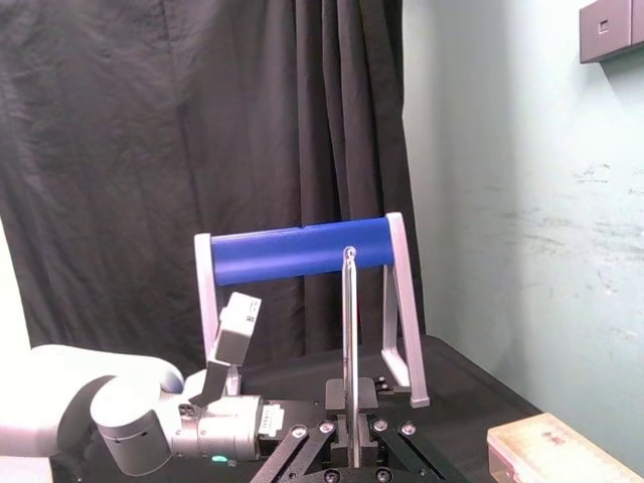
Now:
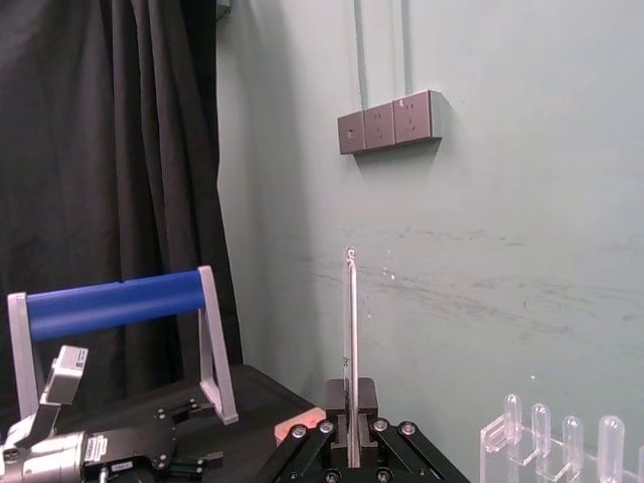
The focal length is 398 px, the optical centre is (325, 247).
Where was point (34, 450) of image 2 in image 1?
[209, 409]
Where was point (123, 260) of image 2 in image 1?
[303, 212]
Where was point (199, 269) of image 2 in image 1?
[388, 216]
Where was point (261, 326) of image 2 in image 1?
[443, 293]
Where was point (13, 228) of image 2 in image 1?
[212, 182]
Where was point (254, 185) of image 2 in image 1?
[442, 129]
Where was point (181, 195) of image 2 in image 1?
[363, 138]
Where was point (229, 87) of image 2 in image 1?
[416, 16]
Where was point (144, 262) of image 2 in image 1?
[323, 217]
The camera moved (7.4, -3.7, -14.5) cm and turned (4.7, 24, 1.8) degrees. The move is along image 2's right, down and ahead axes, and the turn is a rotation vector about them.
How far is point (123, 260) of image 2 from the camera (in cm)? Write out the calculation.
In image 1: (303, 212)
Lens distortion: small
Without the rotation = (303, 212) rotated by (-4.7, -24, -1.8) degrees = (120, 247)
Disparity in y = 247 − 260 = -13 px
Pixels from centre = 247 − 247 = 0 px
Depth = (focal length × move down − pixels from centre × move ahead) ÷ disparity = (398 × (-3.7) − 0 × (-14.5)) ÷ (-13) = (-1472.6 − 0) ÷ (-13) = -1472.6 ÷ (-13) = 113.3 cm
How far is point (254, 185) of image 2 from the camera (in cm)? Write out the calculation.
In image 1: (442, 129)
Lens distortion: small
Without the rotation = (442, 129) rotated by (-4.7, -24, -1.8) degrees = (268, 166)
Disparity in y = 166 − 185 = -19 px
Pixels from centre = 166 − 247 = -81 px
Depth = (focal length × move down − pixels from centre × move ahead) ÷ disparity = (398 × (-3.7) − (-81) × (-14.5)) ÷ (-19) = (-1472.6 − 1174.5) ÷ (-19) = -2647.1 ÷ (-19) = 139.3 cm
